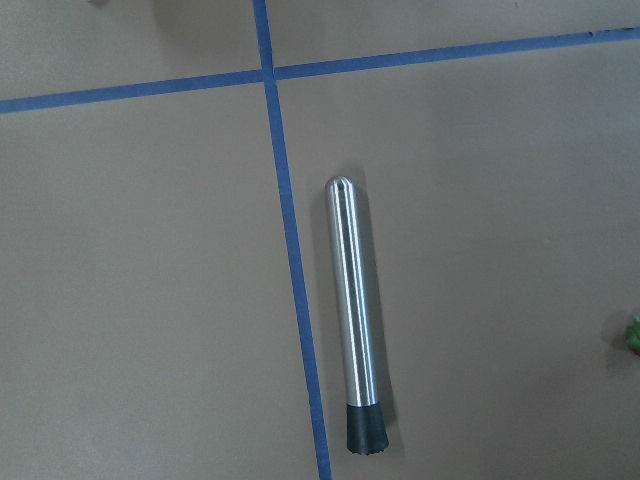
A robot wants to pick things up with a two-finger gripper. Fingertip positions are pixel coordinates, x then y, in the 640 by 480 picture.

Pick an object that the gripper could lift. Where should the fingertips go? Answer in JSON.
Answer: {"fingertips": [[323, 314], [381, 308]]}

